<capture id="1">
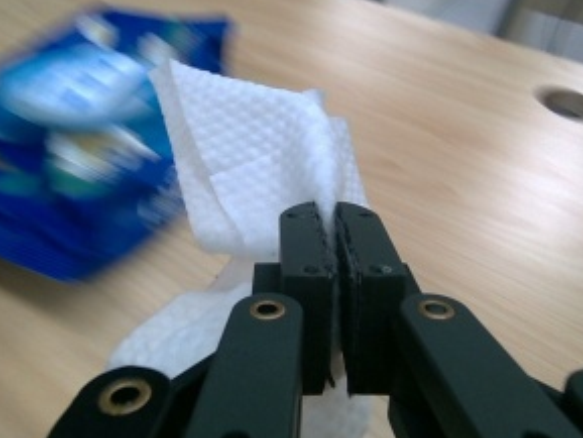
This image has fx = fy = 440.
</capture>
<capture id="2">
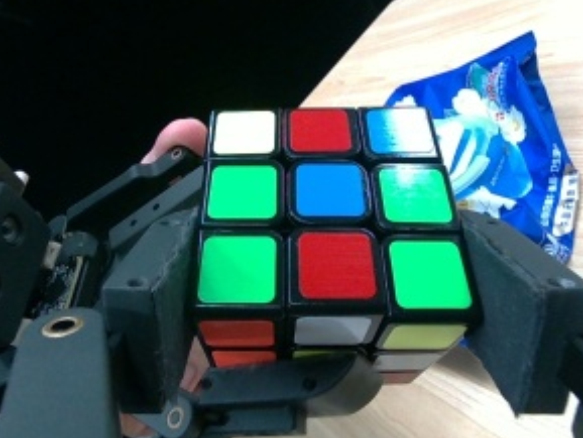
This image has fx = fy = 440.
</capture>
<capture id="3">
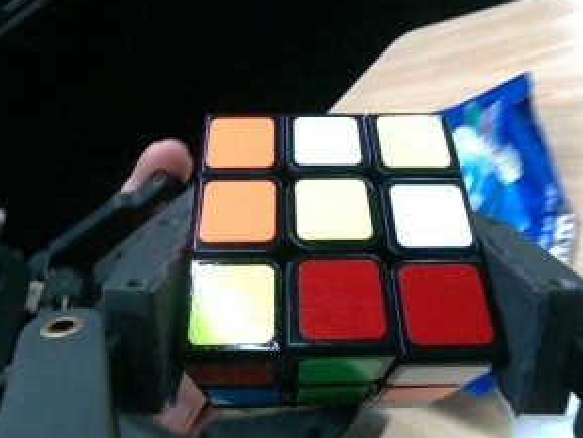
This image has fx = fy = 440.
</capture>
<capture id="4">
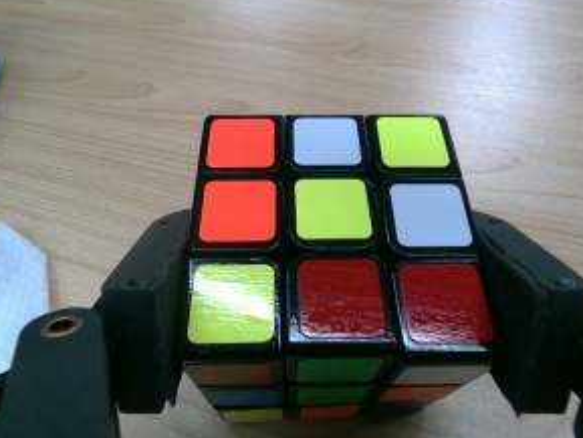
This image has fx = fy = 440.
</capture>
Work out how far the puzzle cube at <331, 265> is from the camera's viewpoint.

It's roughly 7.3 cm from the lens.

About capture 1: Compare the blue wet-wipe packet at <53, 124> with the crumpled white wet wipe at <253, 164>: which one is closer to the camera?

The crumpled white wet wipe is the nearer one.

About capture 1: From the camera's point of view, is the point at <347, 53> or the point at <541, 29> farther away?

The farther one is the point at <541, 29>.

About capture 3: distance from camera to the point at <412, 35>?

62.0 cm, roughly.

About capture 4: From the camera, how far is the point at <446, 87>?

I'd say 20.6 cm.

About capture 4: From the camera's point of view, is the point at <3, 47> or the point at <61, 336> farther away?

My answer is the point at <3, 47>.

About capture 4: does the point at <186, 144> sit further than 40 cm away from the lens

no

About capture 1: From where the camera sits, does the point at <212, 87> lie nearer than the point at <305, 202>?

no

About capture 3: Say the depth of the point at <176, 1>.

Looks like 106.5 cm.

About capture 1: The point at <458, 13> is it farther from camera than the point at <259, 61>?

yes

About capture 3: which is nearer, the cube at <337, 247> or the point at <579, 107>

It looks like the cube at <337, 247> is nearer.

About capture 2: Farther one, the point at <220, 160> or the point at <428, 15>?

The point at <428, 15> lies farther out.

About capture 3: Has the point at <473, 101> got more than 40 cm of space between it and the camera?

no

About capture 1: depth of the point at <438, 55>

The point at <438, 55> sits about 39.9 cm away.

